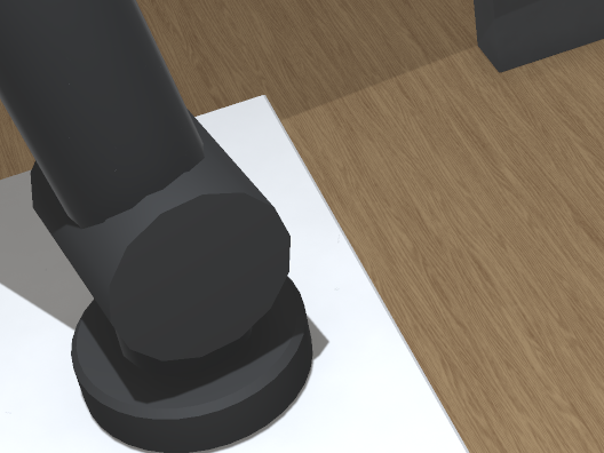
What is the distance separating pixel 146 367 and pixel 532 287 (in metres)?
1.069

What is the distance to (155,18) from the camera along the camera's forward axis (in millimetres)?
2428

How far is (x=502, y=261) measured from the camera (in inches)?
75.29

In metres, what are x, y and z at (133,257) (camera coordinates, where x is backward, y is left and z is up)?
(-0.770, 0.081, -0.015)

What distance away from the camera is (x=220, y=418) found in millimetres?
844

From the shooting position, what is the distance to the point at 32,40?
27.67 inches

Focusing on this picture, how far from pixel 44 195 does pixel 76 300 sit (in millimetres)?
146

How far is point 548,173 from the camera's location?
2021 mm

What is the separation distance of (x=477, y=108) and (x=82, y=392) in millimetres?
1334

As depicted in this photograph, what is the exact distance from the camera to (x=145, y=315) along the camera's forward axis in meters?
0.794

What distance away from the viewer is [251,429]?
33.79 inches

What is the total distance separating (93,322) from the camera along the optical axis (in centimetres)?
90.0

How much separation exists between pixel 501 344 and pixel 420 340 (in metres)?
0.093

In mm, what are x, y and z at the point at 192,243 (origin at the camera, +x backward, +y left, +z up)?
(-783, 53, -8)

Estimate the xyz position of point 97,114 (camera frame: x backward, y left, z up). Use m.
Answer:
(-0.737, 0.094, 0.051)

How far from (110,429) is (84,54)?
0.798 feet

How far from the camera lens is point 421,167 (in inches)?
81.39
